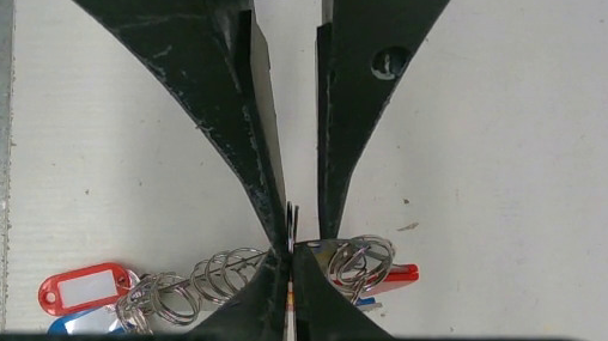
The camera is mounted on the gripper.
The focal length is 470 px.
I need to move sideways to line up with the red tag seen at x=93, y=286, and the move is 10.9 centimeters left.
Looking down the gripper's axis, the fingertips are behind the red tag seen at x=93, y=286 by 4.3 centimeters.
